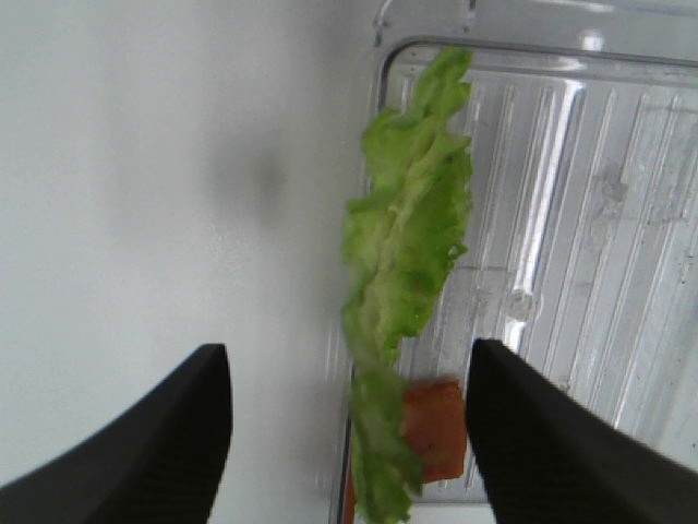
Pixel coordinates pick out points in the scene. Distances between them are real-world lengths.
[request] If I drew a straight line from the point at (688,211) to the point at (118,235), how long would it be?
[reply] 19.5 centimeters.
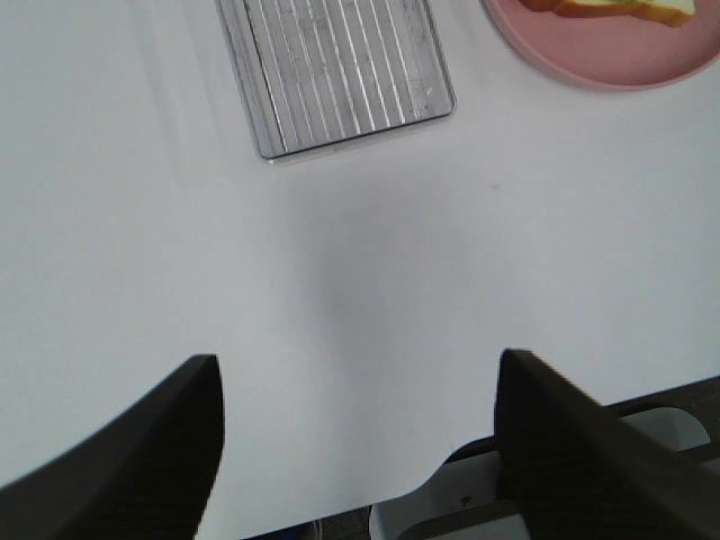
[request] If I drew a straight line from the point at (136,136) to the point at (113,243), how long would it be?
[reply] 7.8 centimeters.
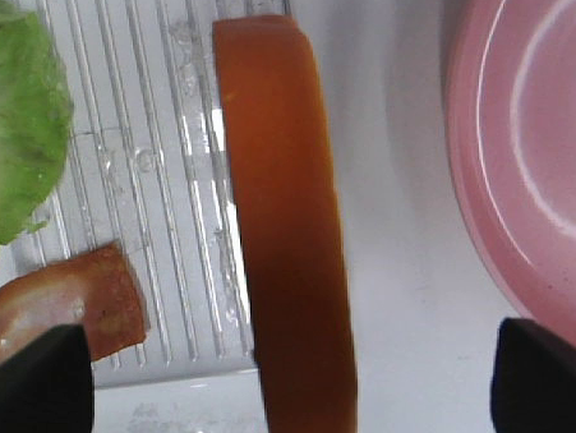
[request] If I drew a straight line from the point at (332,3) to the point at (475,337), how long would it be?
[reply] 14.3 centimeters.
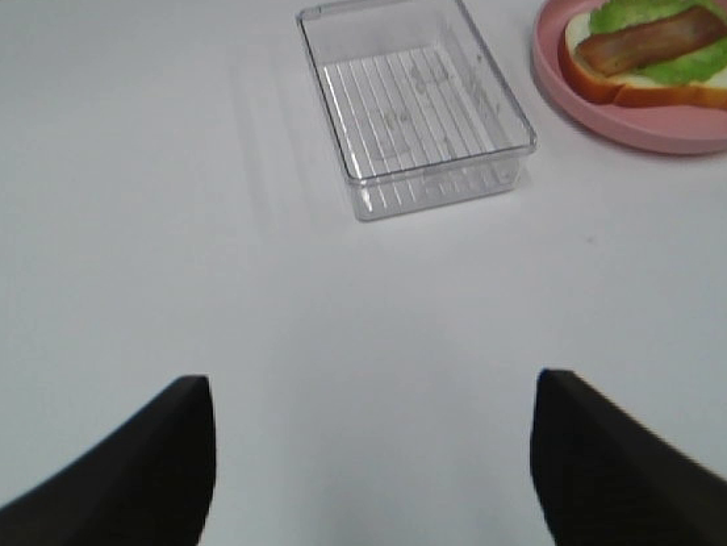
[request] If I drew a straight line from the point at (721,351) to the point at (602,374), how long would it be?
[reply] 7.6 centimeters.
